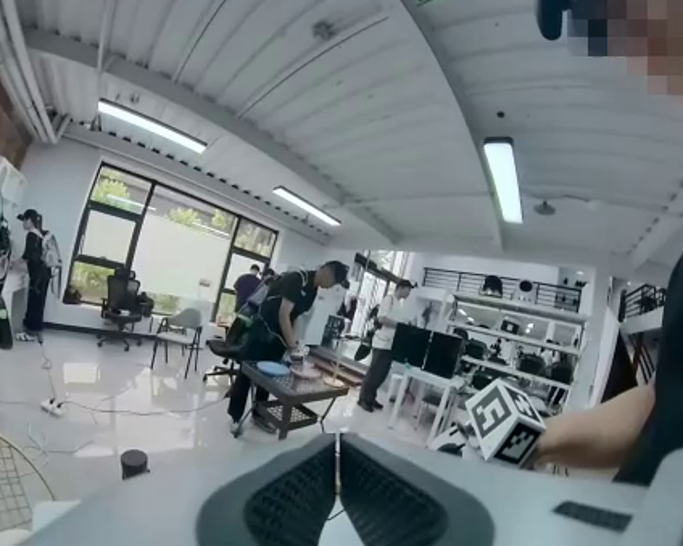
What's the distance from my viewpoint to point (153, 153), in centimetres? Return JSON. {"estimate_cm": 297.5}
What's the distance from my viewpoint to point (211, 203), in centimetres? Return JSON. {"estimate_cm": 408.8}
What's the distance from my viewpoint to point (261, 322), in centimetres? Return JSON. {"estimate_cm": 182.5}
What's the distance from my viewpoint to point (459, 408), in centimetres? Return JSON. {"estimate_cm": 314.6}
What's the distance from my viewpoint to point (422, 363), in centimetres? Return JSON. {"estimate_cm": 259.9}
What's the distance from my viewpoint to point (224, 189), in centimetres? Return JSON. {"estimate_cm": 386.2}
